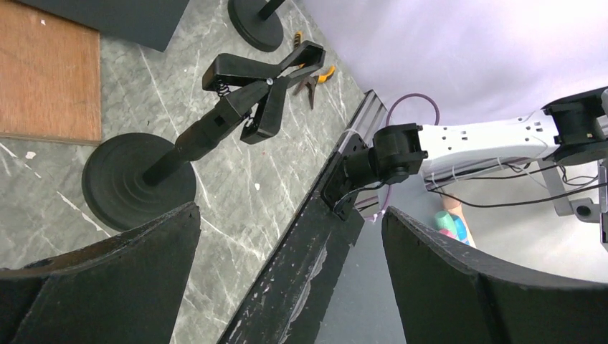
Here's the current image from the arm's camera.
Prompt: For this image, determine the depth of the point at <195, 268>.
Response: 0.341 meters, roughly.

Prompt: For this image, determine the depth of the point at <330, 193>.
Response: 0.527 meters, roughly.

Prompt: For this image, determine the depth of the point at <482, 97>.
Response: 0.692 meters, roughly.

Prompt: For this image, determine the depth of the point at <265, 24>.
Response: 0.532 meters, roughly.

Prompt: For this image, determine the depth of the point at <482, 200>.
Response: 0.880 meters, roughly.

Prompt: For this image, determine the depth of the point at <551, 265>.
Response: 1.044 meters, roughly.

